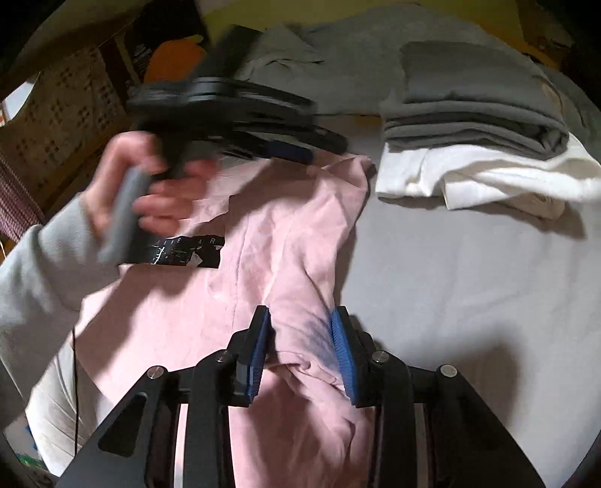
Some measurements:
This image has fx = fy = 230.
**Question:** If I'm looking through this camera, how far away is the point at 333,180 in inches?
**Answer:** 7.5

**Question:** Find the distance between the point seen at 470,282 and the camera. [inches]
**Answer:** 4.6

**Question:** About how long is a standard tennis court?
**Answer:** A standard tennis court is about 23.8 metres (78 feet) long.

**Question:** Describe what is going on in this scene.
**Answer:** A person in a grey long-sleeved top holds a black gripper over a pink piece of fabric, while a second gripper reaches in from the bottom of the view. The fabric lies on a light grey surface, with folded cloth stacked nearby and more cloth behind.

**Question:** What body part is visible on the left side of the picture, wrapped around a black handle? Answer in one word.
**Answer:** Hand

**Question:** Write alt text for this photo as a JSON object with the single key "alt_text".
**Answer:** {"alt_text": "Two black grippers handling pink fabric on a light grey surface, beside a small stack of folded cloth"}

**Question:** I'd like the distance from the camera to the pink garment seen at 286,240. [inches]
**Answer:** 6.6

